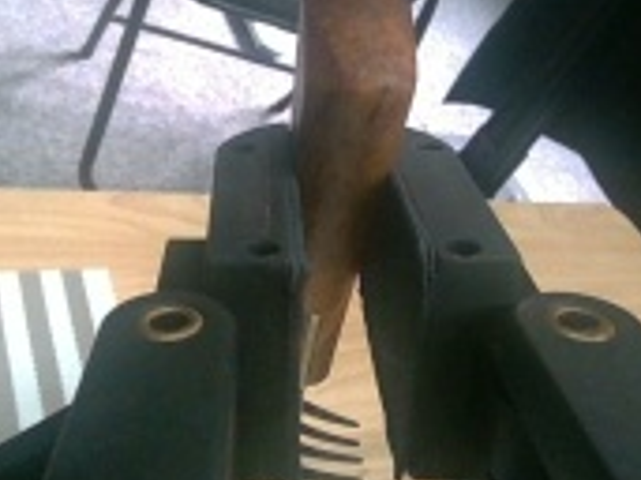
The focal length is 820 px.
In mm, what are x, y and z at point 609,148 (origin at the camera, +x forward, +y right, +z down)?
(1735, 595, -194)

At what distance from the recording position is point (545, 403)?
0.067 metres

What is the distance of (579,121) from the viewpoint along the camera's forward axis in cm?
176.6

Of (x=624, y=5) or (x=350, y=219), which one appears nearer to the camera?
(x=350, y=219)

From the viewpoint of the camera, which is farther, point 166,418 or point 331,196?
point 331,196

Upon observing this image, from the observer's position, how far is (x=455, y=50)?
7.257 feet

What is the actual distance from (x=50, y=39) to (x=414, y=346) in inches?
61.36

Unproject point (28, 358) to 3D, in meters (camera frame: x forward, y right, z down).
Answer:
(0.379, -0.138, 0.056)

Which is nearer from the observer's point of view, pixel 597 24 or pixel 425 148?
pixel 425 148

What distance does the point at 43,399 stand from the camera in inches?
14.57

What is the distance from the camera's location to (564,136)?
5.917 ft

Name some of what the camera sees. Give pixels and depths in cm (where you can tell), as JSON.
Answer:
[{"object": "brown handle", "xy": [354, 121], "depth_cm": 8.6}, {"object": "tines", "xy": [320, 440]}]

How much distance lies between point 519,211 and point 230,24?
4.169 ft

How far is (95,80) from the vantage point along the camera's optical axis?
1480 mm

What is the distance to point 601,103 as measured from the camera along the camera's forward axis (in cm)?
171.7

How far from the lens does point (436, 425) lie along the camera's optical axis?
83 mm

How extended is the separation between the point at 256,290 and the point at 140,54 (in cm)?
159.2
